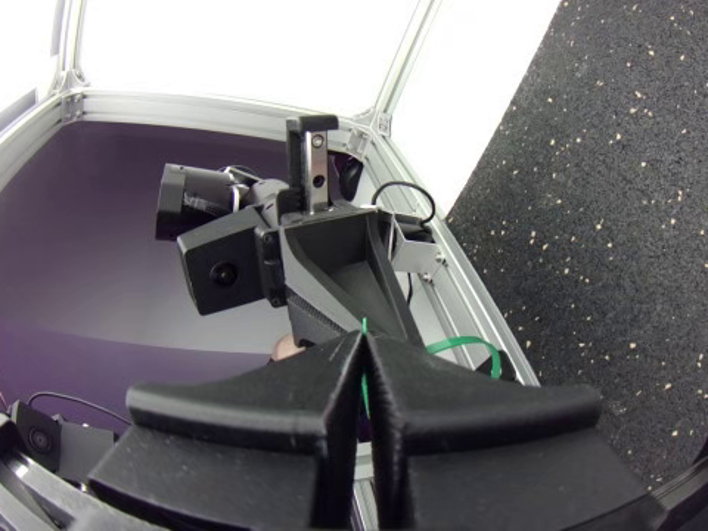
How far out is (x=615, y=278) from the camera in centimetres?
23.5

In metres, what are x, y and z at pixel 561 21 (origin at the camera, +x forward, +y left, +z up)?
(0.264, -0.247, 0.292)

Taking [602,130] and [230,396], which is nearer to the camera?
[230,396]

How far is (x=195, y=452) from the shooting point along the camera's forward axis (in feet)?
0.123

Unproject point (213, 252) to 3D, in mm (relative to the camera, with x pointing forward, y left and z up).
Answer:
(169, 75, 6)

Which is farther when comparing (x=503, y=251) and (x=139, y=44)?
(x=139, y=44)

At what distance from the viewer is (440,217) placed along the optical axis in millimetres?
499

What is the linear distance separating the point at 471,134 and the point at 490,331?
286 mm

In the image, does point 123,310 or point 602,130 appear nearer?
point 602,130

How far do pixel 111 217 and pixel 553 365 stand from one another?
83.88 inches

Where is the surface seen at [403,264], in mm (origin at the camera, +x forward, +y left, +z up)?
(469, -69, 1)

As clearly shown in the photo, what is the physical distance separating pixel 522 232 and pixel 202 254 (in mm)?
330

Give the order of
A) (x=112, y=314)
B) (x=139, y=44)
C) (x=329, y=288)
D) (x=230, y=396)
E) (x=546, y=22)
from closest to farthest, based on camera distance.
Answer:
(x=230, y=396) → (x=329, y=288) → (x=546, y=22) → (x=139, y=44) → (x=112, y=314)

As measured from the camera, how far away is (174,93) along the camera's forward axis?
55.9cm

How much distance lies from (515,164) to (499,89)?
0.424 ft

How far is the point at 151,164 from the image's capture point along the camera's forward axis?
6.786 ft

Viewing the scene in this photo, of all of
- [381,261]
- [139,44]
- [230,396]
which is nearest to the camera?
[230,396]

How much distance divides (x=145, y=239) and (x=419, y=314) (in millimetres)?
1654

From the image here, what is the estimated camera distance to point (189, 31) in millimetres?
501

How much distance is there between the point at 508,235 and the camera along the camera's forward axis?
0.369m

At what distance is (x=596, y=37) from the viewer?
0.738 feet

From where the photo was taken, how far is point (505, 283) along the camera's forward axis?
369 millimetres

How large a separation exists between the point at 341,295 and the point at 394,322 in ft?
0.085
